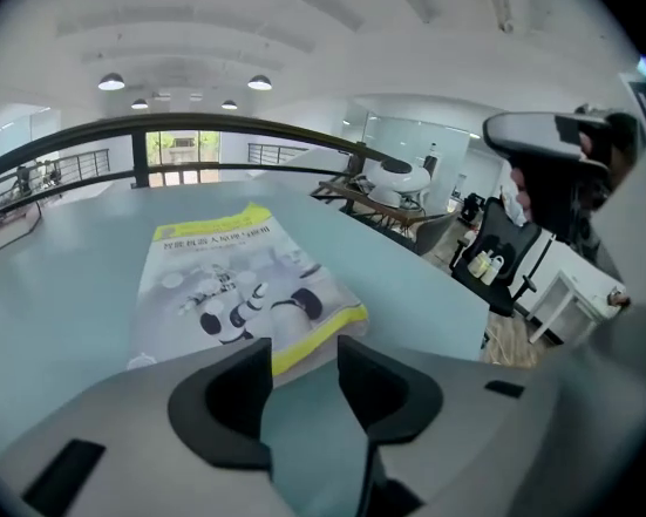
the point at column 383, row 281 observed depth:
272 millimetres.
camera range to the point at column 402, row 203:
856 millimetres.
less depth (the point at column 196, row 121 vs the point at column 394, row 273):
The point at column 394, row 273.
distance camera to the point at column 202, row 117:
522 millimetres.
closer one (the point at column 417, row 198, the point at column 385, row 277):
The point at column 385, row 277.
